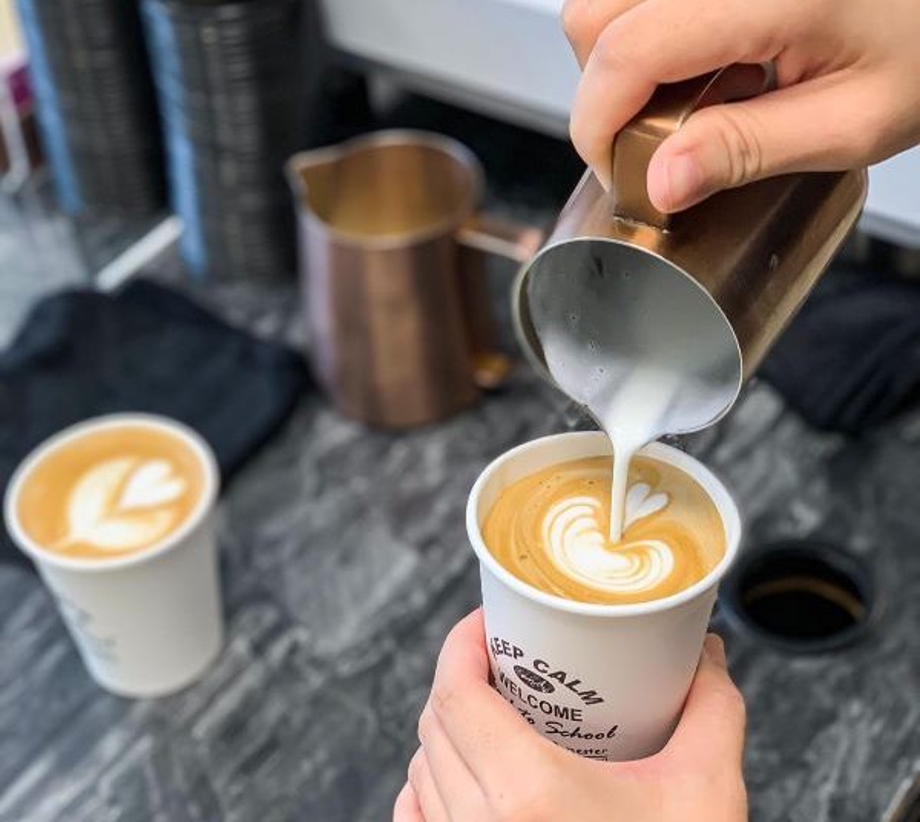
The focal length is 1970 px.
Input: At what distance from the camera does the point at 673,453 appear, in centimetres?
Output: 67.1 centimetres from the camera.
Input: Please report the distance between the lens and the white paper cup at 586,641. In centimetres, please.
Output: The white paper cup at 586,641 sits about 61.4 centimetres away.
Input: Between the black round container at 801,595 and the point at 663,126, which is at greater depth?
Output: I think the black round container at 801,595.
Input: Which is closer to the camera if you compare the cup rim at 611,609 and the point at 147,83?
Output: The cup rim at 611,609 is in front.
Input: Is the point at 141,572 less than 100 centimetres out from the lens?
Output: yes
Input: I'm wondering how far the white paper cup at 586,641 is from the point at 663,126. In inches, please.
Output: It's about 6.3 inches.
